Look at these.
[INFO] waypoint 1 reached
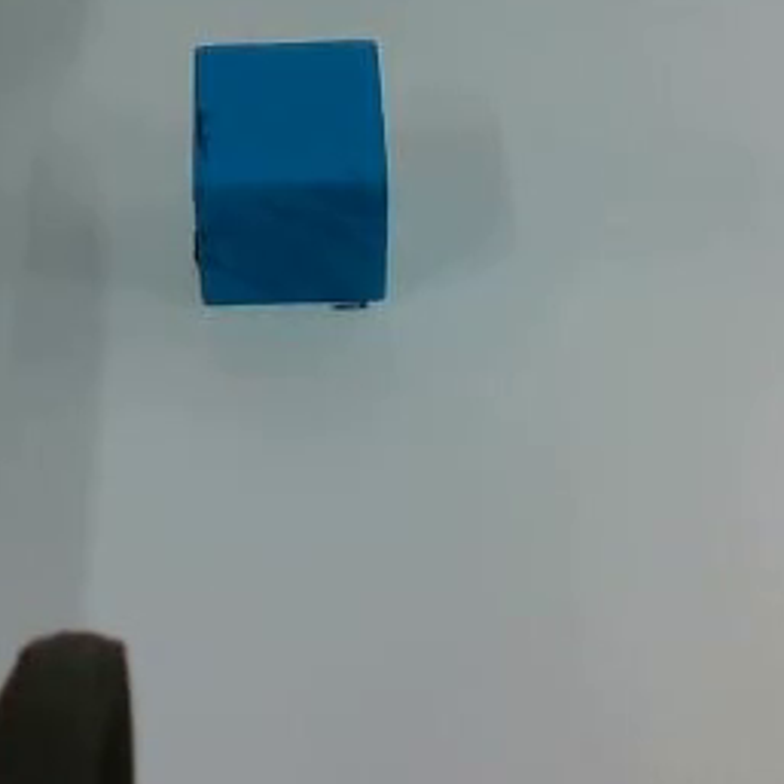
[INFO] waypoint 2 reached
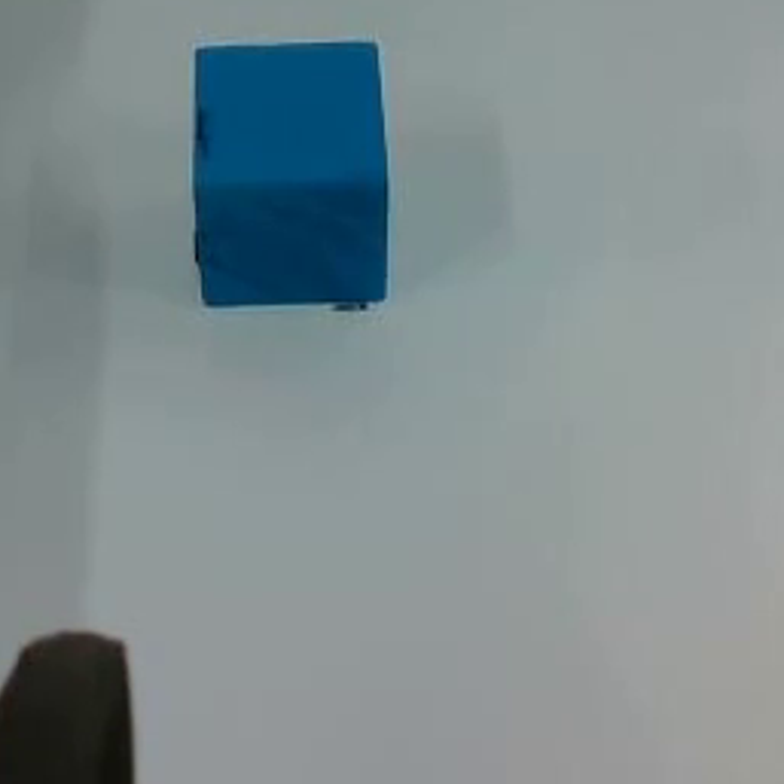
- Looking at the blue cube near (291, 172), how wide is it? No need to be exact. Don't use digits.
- forty-eight millimetres
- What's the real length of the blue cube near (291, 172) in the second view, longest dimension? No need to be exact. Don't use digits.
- sixty-seven millimetres
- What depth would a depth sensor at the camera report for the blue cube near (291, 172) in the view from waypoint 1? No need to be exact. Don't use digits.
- four hundred fifty-two millimetres
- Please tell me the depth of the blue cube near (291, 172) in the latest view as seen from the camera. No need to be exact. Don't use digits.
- four hundred fifty-two millimetres
